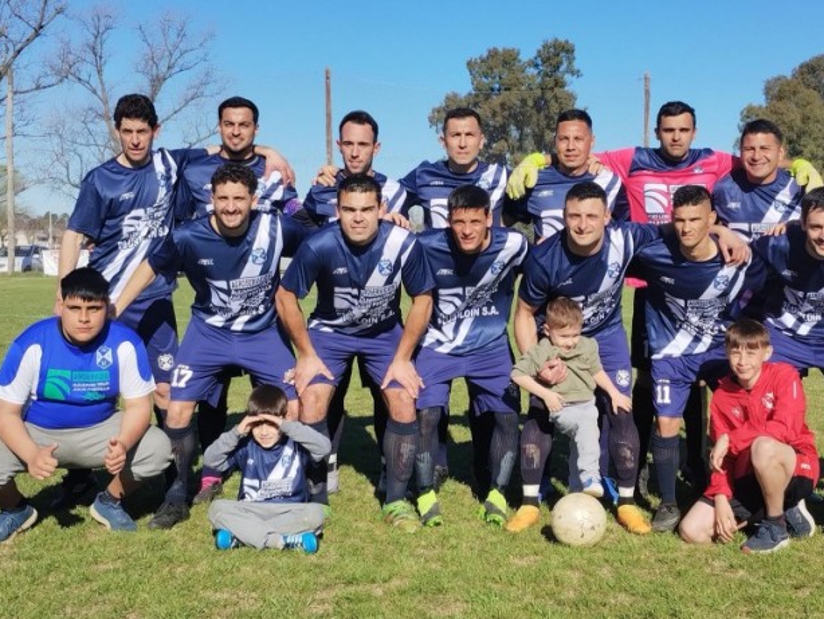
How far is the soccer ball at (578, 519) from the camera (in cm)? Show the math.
Edge pixels: (550, 519), (607, 519)
Real span ≈ 28.9 cm
Span in the image = 607 − 550 = 57 px
Focal length ≈ 850 px
Distance = focal length × real span / span in the image = 850 × 28.9 / 57 = 431.0 cm
